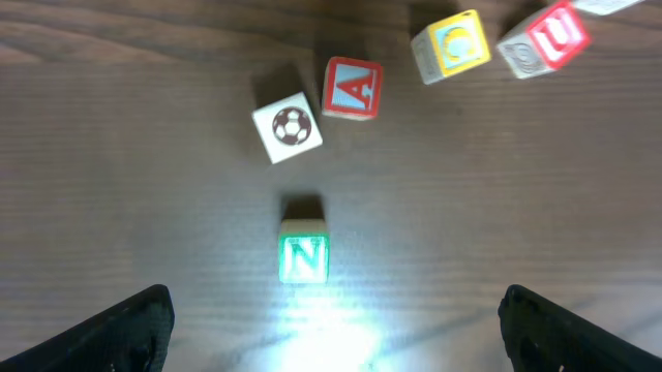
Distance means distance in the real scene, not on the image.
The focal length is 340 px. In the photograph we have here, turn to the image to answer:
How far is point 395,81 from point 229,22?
0.11 m

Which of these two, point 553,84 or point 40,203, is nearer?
point 40,203

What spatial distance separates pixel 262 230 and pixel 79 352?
15.5 cm

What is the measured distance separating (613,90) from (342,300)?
9.42 inches

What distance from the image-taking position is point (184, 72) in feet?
0.67

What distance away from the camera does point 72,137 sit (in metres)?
0.20

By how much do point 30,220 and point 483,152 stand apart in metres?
0.29

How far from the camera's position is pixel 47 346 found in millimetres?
64

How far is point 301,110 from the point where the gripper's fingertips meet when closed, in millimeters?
117

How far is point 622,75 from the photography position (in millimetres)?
231

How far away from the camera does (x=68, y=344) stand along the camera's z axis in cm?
6.5

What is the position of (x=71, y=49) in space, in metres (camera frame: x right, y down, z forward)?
(-0.154, -0.081, 0.195)

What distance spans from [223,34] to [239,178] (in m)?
0.09

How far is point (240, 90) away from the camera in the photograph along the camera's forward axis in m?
0.21

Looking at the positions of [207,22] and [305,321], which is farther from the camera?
[305,321]

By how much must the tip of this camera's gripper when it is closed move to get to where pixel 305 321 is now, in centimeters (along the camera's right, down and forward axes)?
(-1.8, 6.0, 13.7)

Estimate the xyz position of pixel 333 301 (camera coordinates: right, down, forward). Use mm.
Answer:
(0, 79, 232)

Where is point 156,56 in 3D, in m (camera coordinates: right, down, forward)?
(-0.106, -0.078, 0.200)

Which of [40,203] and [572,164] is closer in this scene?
[40,203]

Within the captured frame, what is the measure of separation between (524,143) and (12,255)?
0.34 metres

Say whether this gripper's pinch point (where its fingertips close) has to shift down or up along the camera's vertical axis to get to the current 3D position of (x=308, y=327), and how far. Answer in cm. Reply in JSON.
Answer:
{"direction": "down", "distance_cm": 6.4}

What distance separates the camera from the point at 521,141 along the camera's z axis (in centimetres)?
23.0

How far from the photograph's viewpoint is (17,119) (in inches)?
7.76

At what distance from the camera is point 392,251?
0.760 ft

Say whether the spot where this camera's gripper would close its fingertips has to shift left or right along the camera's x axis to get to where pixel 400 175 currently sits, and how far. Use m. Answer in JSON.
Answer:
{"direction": "right", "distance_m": 0.046}
